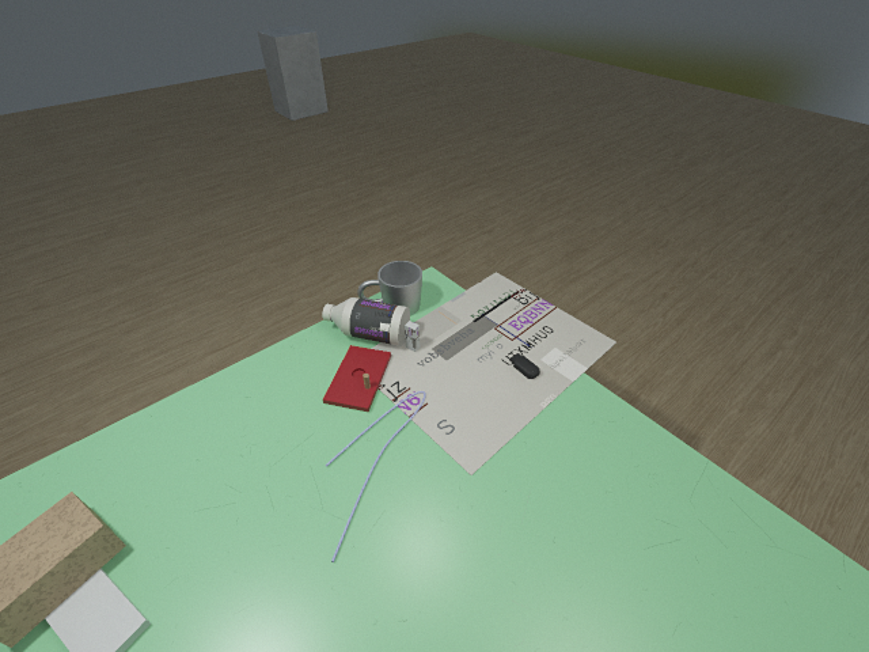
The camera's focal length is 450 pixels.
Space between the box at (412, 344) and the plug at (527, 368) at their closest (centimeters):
15.4
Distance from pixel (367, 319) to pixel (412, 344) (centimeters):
8.6
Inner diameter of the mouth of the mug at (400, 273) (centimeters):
7.3
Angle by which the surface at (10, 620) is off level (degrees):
80
